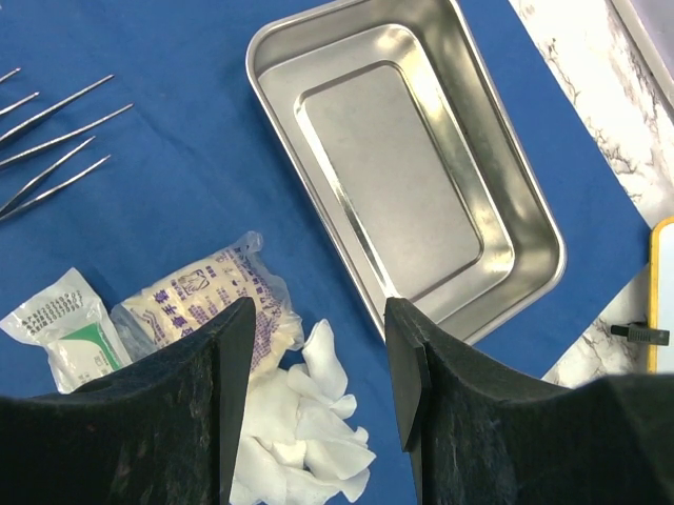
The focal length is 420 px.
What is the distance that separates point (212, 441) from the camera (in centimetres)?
9.3

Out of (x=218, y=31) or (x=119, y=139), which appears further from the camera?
(x=218, y=31)

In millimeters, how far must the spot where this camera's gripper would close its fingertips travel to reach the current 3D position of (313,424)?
105

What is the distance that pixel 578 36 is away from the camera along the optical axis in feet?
1.244

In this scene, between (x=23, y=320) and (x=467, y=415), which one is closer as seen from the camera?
(x=467, y=415)

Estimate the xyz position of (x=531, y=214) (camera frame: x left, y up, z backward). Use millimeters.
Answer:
(-146, 31, -313)

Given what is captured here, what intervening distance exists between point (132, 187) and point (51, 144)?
49 millimetres

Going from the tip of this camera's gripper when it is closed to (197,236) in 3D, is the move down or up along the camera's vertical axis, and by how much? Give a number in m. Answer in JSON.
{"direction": "up", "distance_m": 0.030}

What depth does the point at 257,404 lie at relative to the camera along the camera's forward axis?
24.2 centimetres

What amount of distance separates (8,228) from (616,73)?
1.666 ft

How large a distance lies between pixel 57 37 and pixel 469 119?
0.925 ft

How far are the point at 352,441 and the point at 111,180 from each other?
0.210m

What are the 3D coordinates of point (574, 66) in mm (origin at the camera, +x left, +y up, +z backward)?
(-216, 172, -376)

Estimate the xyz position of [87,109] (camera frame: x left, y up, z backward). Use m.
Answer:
(0.153, 0.088, -0.250)

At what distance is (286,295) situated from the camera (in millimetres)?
262

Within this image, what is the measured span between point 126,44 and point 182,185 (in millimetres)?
95

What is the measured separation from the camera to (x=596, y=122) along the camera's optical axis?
381 mm

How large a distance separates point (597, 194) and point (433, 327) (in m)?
0.337

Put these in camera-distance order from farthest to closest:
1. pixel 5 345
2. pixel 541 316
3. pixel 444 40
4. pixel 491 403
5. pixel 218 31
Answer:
pixel 541 316
pixel 444 40
pixel 218 31
pixel 5 345
pixel 491 403

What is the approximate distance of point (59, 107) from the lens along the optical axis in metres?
0.244

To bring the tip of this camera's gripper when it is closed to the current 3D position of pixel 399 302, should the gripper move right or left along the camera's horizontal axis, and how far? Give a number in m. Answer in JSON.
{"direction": "right", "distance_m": 0.026}

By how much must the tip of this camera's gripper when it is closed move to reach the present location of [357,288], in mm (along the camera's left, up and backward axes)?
(-18, -3, -106)

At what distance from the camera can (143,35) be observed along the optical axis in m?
0.263

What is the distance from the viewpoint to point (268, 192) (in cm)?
28.3

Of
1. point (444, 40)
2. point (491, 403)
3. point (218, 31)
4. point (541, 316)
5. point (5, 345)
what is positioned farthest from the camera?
point (541, 316)

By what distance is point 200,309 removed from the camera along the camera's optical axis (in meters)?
0.237
